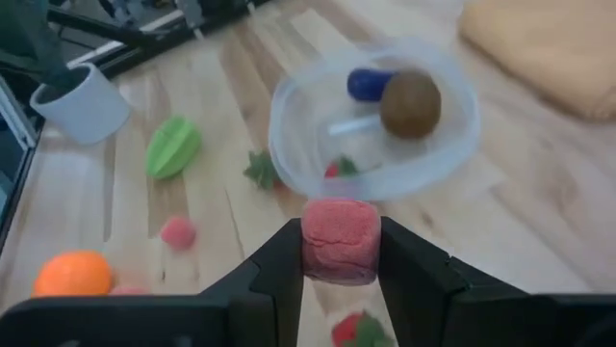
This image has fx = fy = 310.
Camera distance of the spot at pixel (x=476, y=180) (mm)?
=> About 252 mm from the camera.
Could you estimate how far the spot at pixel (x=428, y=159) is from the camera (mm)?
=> The depth is 222 mm.
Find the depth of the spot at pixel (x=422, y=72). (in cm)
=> About 27.1 cm.
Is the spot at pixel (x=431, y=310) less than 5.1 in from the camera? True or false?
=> True.
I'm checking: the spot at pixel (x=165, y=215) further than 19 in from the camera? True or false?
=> False.
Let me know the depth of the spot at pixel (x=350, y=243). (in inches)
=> 3.5 in from the camera.
